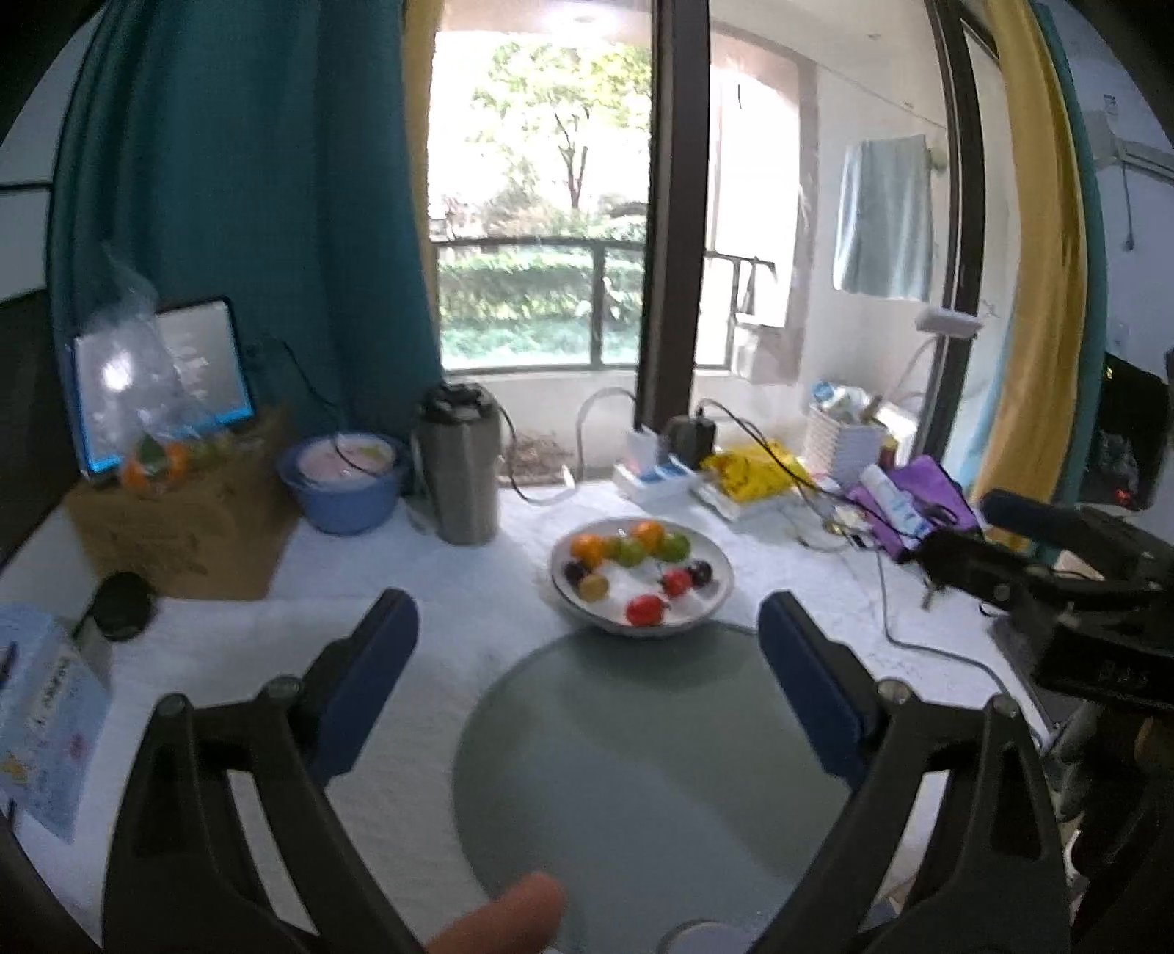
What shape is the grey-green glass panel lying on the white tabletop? The glass panel is round.
Give me the width of the steel flask at pixel (x=459, y=469), please. [cm] 8.5 centimetres
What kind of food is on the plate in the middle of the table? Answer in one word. Fruit
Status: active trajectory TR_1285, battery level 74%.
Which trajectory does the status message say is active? The active trajectory is TR_1285.
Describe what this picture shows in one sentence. A gripper with dark blue pads reaches over a white-covered table by a window, with a cardboard box, a tub, a metal flask and various cables around the table's edges.
